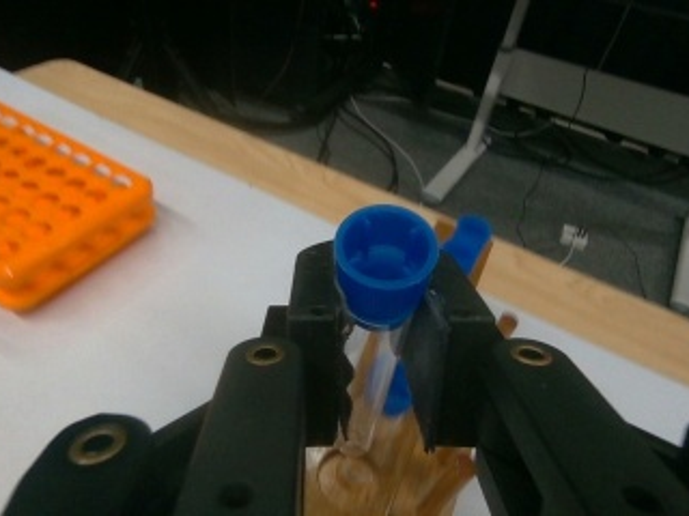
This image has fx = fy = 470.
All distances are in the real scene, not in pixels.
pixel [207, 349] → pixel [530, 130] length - 190.0 cm
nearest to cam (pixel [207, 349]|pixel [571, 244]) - pixel [207, 349]
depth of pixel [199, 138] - 51.2 cm
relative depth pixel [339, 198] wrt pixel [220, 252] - 10.1 cm
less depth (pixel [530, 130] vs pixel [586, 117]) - pixel [586, 117]
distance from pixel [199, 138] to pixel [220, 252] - 20.8 cm
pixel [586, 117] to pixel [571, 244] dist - 40.8 cm
